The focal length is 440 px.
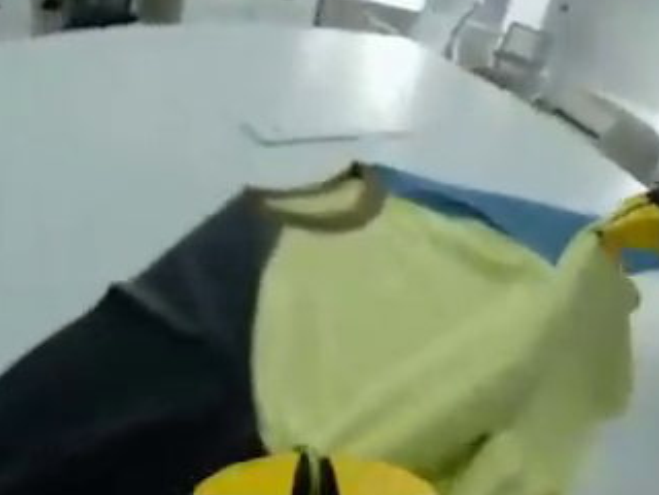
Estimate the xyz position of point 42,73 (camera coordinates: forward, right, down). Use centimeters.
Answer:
(51.2, -42.3, -26.7)

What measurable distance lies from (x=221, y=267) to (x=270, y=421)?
115mm

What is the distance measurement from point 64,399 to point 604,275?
0.311 metres

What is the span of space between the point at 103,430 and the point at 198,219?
0.178 meters

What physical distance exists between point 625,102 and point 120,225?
9.100ft

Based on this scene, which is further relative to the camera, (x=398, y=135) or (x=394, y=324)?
(x=398, y=135)

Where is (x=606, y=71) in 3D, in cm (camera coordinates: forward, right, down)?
(393.9, 314.3, -202.3)

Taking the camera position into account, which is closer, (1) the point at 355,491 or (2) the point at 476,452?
(1) the point at 355,491

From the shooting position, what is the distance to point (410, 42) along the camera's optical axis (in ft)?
3.832

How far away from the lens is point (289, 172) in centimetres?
40.1

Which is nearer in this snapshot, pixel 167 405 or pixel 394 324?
pixel 167 405

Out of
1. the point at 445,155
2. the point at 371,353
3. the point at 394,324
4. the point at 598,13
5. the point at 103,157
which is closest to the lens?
the point at 371,353

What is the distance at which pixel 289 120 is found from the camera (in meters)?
0.498

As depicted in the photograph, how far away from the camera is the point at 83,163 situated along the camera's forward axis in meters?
0.345

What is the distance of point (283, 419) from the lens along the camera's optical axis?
0.201 m

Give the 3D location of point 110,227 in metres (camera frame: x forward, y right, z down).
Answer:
(0.287, -0.157, -0.016)

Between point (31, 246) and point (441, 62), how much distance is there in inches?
40.46

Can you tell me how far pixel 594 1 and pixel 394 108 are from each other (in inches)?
199.03

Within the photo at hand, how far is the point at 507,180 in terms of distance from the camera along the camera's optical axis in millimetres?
513

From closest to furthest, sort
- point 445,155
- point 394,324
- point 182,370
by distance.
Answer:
point 182,370
point 394,324
point 445,155

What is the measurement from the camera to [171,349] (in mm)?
219

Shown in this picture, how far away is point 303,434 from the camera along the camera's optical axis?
7.60 inches

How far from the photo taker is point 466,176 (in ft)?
1.603
